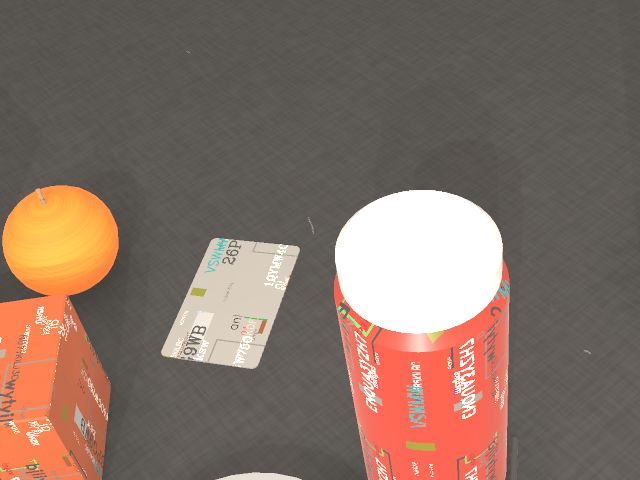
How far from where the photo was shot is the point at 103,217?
52.3cm

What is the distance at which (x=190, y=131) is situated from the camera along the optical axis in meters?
0.634

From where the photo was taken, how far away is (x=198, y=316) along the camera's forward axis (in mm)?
520

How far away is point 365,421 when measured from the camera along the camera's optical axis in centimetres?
37.9

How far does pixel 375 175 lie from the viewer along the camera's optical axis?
1.905 feet

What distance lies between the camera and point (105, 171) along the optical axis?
0.616 metres

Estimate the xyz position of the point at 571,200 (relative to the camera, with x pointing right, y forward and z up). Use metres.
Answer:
(0.142, 0.545, 0.022)

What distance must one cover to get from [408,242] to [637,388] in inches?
7.25

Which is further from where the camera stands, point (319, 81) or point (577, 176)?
point (319, 81)

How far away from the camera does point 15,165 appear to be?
24.91 inches

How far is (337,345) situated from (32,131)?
0.290m

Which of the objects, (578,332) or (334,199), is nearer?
(578,332)

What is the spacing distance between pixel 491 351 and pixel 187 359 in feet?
0.683

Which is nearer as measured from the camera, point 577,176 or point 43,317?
point 43,317

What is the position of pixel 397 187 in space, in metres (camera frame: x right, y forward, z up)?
(0.046, 0.571, 0.031)

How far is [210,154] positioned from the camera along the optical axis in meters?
0.615

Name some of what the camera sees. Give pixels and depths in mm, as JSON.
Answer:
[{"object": "jar", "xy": [426, 336], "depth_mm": 324}]

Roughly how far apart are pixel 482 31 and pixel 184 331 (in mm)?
309
